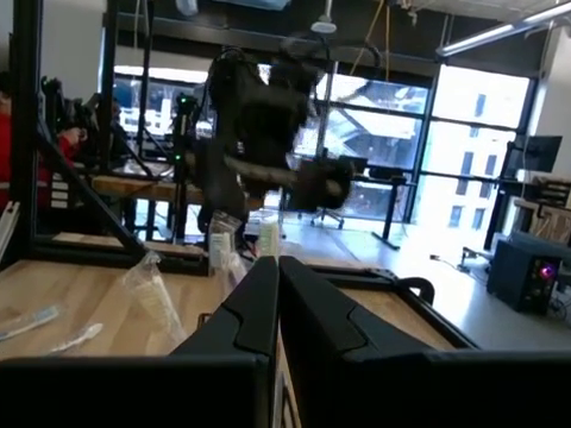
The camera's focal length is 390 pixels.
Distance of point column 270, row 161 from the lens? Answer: Close to 382 mm.
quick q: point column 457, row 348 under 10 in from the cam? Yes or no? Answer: No.
